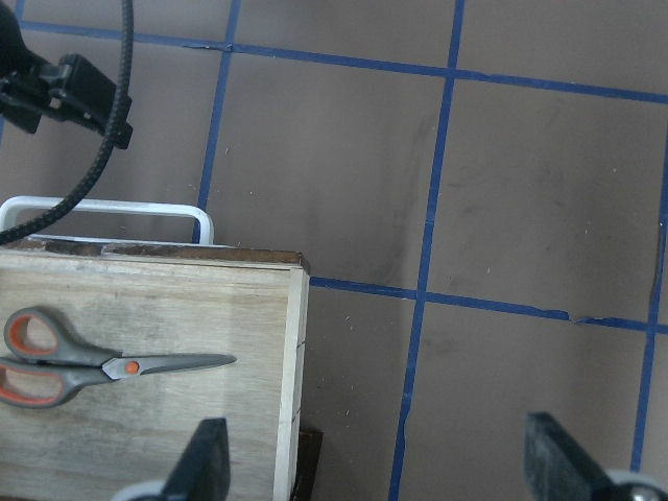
Give the pixel coordinates of the scissors. (x=95, y=360)
Where in the image do you see the drawer, and how far from the camera (in cm)? (x=210, y=314), 39.7 centimeters
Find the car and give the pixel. This photo doesn't show any car.
